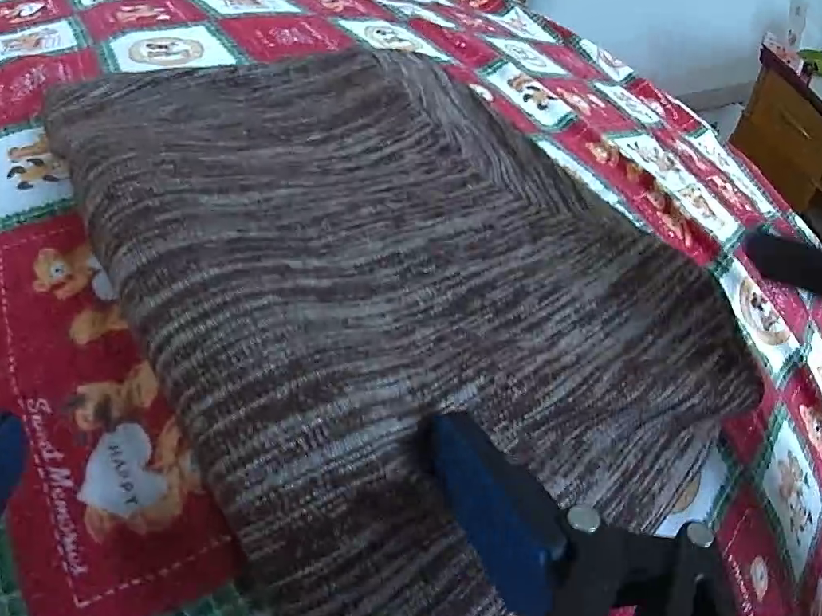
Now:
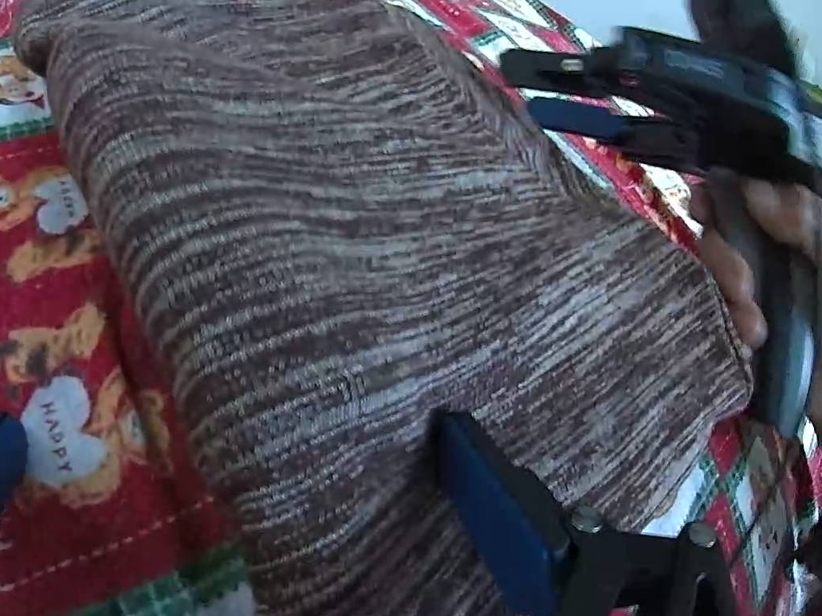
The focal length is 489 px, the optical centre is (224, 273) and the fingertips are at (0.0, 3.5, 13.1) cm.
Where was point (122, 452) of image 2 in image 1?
[182, 484]
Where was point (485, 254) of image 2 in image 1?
[465, 302]
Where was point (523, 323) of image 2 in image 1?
[508, 360]
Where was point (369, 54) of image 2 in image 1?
[357, 110]
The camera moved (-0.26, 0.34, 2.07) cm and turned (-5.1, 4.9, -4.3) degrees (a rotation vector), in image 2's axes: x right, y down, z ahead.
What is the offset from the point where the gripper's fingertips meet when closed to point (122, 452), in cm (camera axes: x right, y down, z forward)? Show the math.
Match in image 1: (182, 484)
Lens distortion: too large to triangulate
Estimated depth ≈ 11.1 cm
Right of the camera ≈ -2.5 cm
Down from the camera ≈ 4.3 cm
Offset = (right, down, depth) − fingertips = (-2.5, 4.3, 11.1) − (0.0, 3.5, 13.1) = (-2.5, 0.8, -2.0) cm
Between the fingers? maybe
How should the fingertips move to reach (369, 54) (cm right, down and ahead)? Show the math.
Match in image 1: (357, 110)
Lens distortion: too large to triangulate
Estimated depth ≈ 18.4 cm
Right of the camera ≈ 6.1 cm
Down from the camera ≈ -9.2 cm
Offset = (right, down, depth) − fingertips = (6.1, -9.2, 18.4) − (0.0, 3.5, 13.1) = (6.1, -12.7, 5.3) cm
Between the fingers? no
